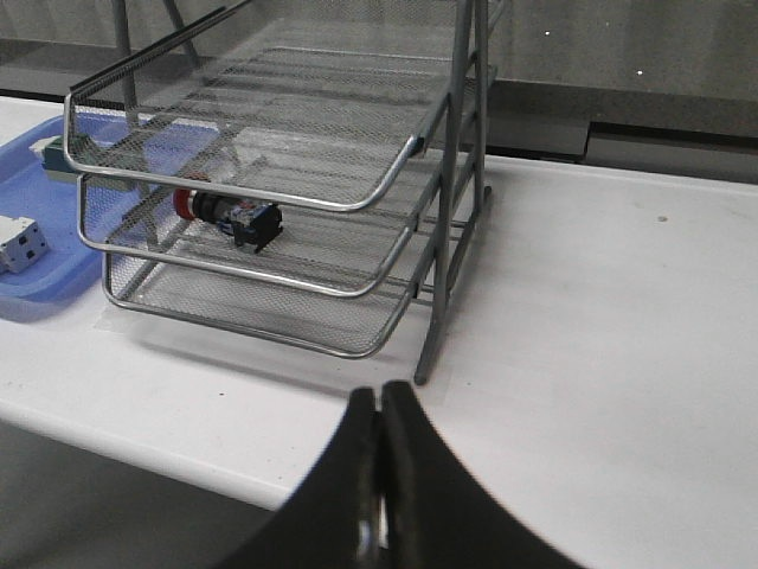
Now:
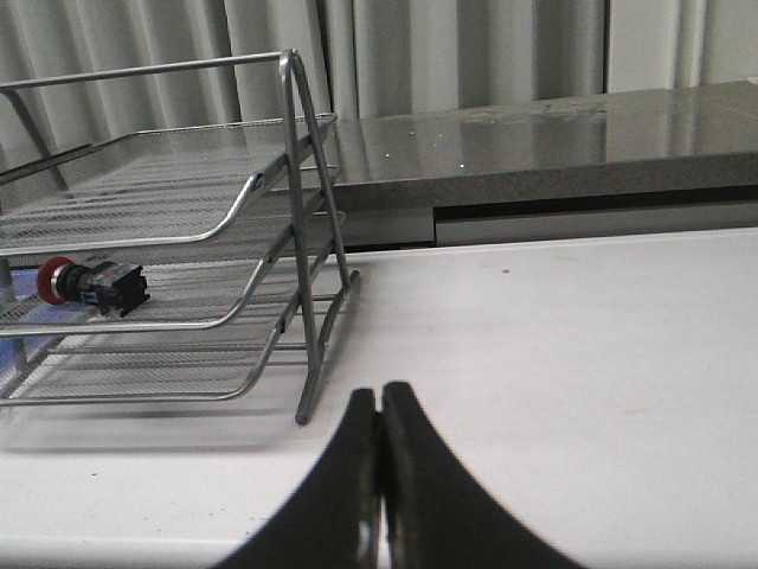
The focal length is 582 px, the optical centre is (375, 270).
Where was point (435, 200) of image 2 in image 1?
[596, 114]
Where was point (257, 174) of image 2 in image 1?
[418, 137]
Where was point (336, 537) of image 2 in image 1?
on the gripper
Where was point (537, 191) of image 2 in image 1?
[727, 124]
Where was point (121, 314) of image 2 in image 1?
[255, 250]
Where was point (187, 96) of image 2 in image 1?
out of view
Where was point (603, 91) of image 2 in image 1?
out of view
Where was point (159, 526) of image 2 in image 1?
[280, 472]
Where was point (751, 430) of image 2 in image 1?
out of view
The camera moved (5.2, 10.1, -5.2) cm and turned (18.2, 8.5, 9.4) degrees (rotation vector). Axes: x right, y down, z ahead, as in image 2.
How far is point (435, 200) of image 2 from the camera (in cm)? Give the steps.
Match in image 1: (596, 114)
Lens distortion: small
Without the rotation = (596, 114) rotated by (-18.2, -8.5, -9.4) degrees = (484, 280)
Shift in y = 280 − 200 = 80 px
Pixels from centre = 280 − 270 = 10 px
Depth = (focal length × move down − pixels from centre × move ahead) ÷ shift = (582 × 10.1 − 10 × (-5.2)) ÷ 80 = (5878.2 − (-52)) ÷ 80 = 5930.2 ÷ 80 = 74.1 cm
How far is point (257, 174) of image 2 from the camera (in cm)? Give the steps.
Match in image 1: (418, 137)
Lens distortion: small
Without the rotation = (418, 137) rotated by (-18.2, -8.5, -9.4) degrees = (324, 326)
Shift in y = 326 − 174 = 152 px
Pixels from centre = 326 − 270 = 56 px
Depth = (focal length × move down − pixels from centre × move ahead) ÷ shift = (582 × 10.1 − 56 × (-5.2)) ÷ 152 = (5878.2 − (-291.2)) ÷ 152 = 6169.4 ÷ 152 = 40.6 cm
